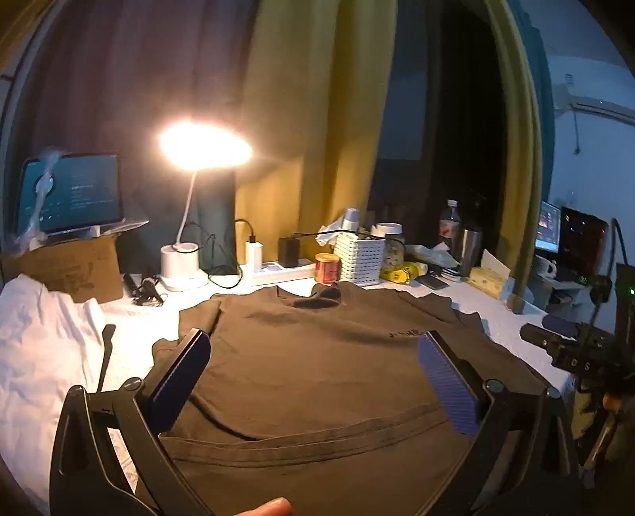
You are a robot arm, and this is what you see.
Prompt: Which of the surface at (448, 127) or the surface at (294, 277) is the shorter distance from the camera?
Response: the surface at (294, 277)

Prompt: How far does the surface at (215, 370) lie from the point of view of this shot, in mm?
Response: 261 millimetres

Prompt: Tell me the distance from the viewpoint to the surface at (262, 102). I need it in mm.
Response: 416 millimetres

